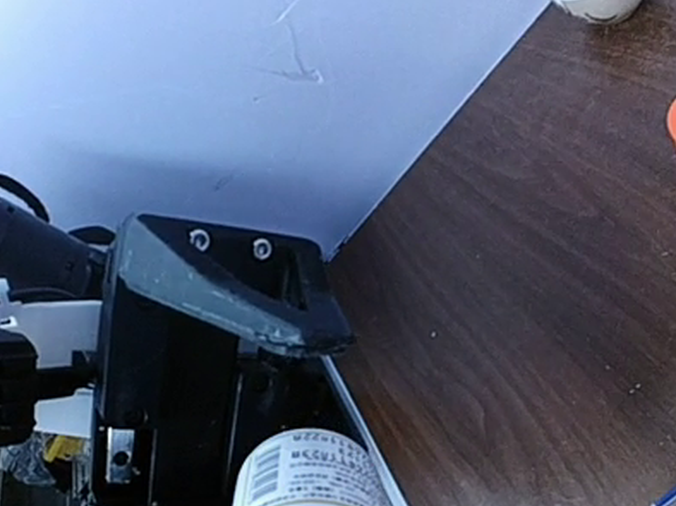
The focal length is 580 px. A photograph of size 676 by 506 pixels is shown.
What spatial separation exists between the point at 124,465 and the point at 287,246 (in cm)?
9.4

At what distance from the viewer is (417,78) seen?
0.685 metres

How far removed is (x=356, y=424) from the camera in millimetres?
528

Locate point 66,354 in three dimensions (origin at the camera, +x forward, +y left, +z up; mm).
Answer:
(185, 95, -34)

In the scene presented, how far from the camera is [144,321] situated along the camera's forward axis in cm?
17.5

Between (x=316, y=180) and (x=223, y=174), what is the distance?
114 mm

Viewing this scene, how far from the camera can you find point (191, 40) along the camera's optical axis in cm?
58.2

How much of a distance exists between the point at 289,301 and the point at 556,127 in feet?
1.437

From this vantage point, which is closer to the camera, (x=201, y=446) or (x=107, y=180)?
(x=201, y=446)

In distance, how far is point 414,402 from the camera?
1.615 ft

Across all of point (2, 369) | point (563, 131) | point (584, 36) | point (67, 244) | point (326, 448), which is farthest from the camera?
point (584, 36)

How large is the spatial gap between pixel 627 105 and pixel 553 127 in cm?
7.8

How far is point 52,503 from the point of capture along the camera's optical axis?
284.6cm

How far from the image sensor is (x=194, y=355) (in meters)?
0.187

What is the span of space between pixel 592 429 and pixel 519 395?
70mm

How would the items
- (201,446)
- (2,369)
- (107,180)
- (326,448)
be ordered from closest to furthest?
(326,448), (2,369), (201,446), (107,180)

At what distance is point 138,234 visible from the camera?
0.527 ft

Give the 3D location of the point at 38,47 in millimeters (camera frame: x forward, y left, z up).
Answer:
(527, 308, 220)

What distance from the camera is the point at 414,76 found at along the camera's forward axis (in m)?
0.682

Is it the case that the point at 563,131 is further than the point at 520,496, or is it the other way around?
the point at 563,131

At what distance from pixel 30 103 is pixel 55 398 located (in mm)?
489

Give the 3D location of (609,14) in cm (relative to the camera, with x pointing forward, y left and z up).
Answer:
(50.2, -26.9, 23.7)

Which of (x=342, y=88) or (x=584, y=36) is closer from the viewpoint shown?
(x=584, y=36)
